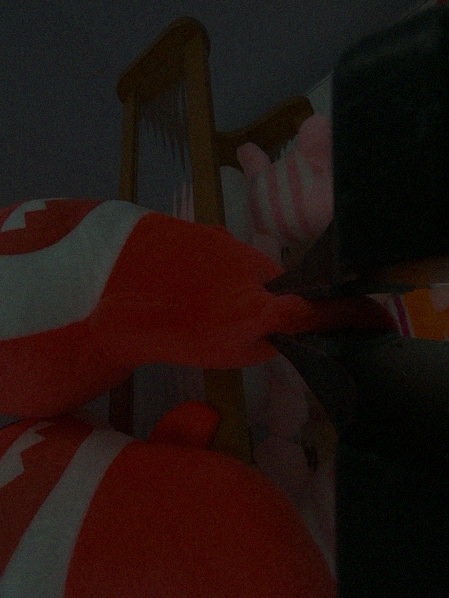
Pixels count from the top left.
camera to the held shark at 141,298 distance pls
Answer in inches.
roughly 5.6 inches
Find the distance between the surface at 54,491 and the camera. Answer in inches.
roughly 5.2 inches
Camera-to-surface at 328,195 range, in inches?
roughly 11.0 inches
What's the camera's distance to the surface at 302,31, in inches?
roughly 23.0 inches
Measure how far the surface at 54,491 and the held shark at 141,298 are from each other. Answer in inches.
roughly 3.0 inches
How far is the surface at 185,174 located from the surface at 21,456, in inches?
roughly 8.5 inches
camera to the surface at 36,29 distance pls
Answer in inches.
roughly 17.3 inches
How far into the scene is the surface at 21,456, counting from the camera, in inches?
roughly 5.8 inches
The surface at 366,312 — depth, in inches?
roughly 4.2 inches
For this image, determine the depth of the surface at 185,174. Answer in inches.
roughly 11.1 inches
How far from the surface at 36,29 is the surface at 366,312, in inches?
roughly 21.3 inches
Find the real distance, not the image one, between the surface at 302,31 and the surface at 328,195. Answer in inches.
roughly 18.3 inches
